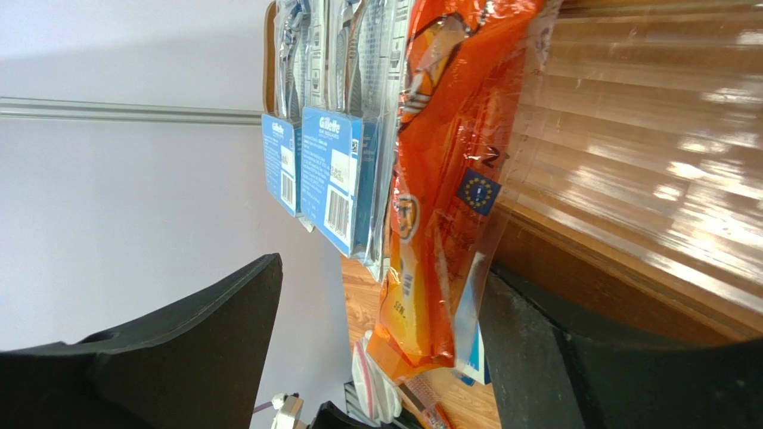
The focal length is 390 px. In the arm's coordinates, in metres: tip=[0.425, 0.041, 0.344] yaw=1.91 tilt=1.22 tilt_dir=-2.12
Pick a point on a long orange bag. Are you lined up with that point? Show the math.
Long orange bag: at (459, 97)
Going straight down, the gripper lands at: (442, 250)
Offset right in the picture ≈ 0.050 m
Offset up in the picture ≈ 0.050 m
Picture right, in the arm's axes = (cos(yaw), sin(yaw)) = (cos(1.91), sin(1.91)) = (-0.333, 0.943)
Picture up, in the arm's axes = (-sin(yaw), cos(yaw)) = (-0.943, -0.333)
Move = offset right * picture right + offset up * picture up = 0.050 * (-0.333, 0.943) + 0.050 * (-0.943, -0.333) = (-0.064, 0.030) m
Goal = tip + move = (0.425, 0.041) + (-0.064, 0.030) = (0.361, 0.071) m
Length of the move = sqrt((-0.064)^2 + 0.030^2) = 0.071 m
Lined up (within 0.02 m)? 0.071 >= 0.02, so no
